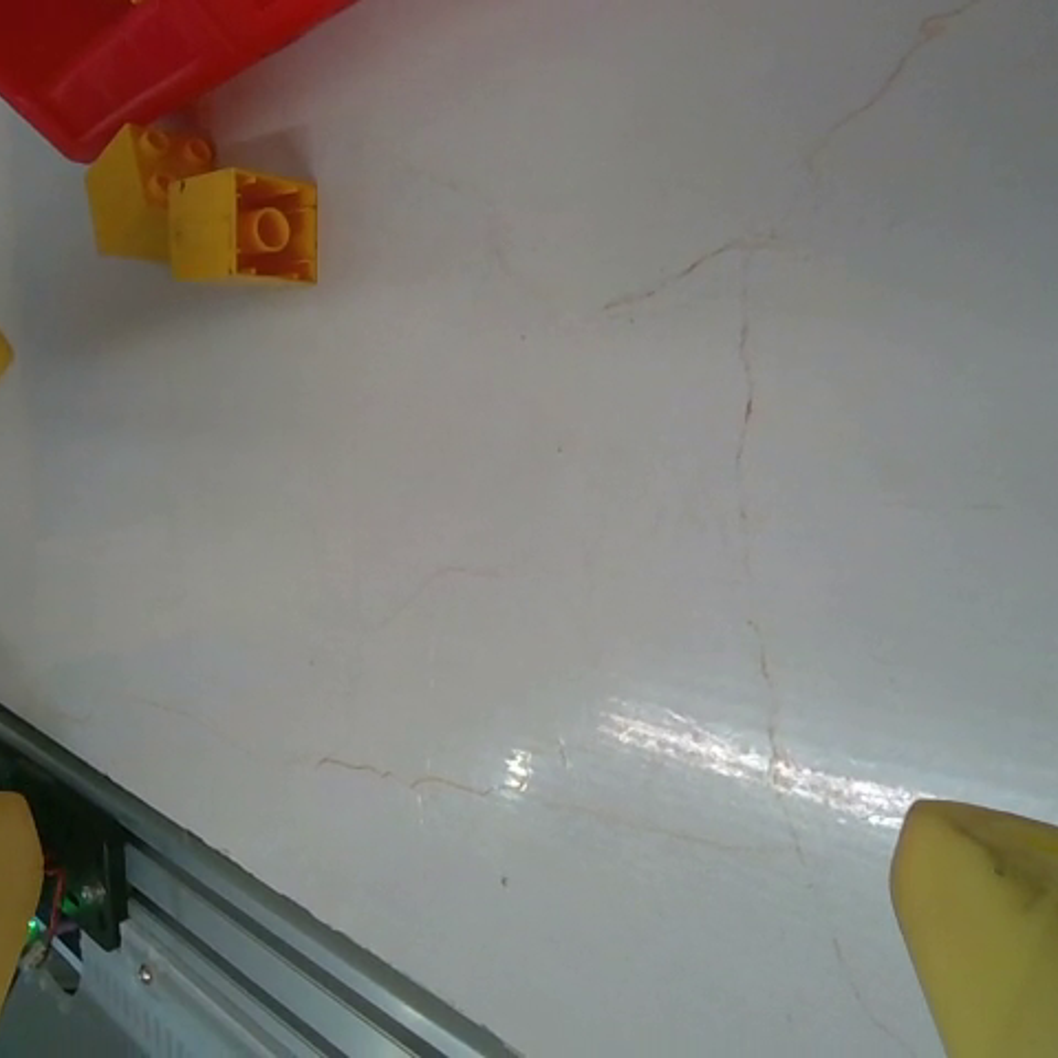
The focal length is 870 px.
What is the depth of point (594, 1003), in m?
0.23
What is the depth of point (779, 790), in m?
0.19
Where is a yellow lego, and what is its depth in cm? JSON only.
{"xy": [133, 175], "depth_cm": 29.4}
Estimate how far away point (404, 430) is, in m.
0.26
